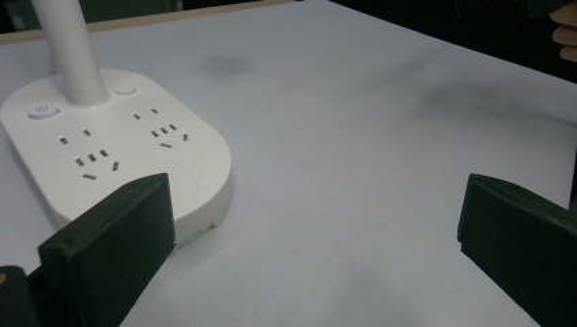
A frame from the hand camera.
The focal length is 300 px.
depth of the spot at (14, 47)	31 centimetres
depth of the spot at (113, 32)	37 centimetres
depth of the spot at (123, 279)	7 centimetres
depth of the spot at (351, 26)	50 centimetres
